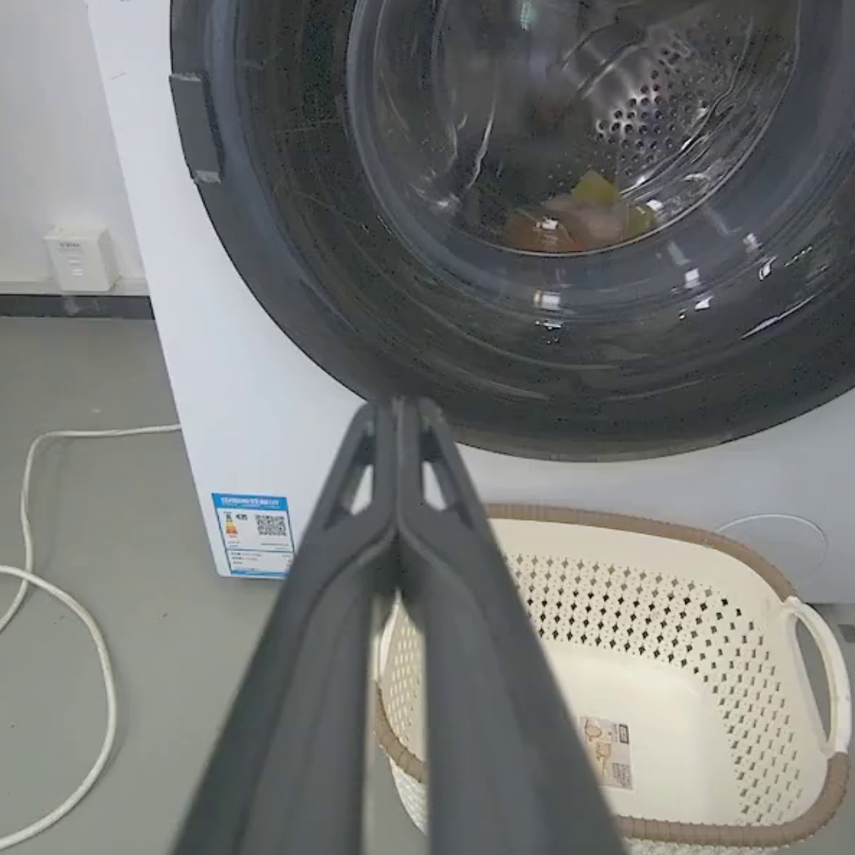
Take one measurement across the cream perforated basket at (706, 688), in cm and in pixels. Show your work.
Actual size ~ 25.0 cm
Edge pixels: (636, 518), (774, 851)
Size in pixels = sqrt((774 - 636)**2 + (851 - 518)**2) = 360 px
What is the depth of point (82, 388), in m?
1.03
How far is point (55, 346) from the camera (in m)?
1.13
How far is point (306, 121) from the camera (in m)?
0.43
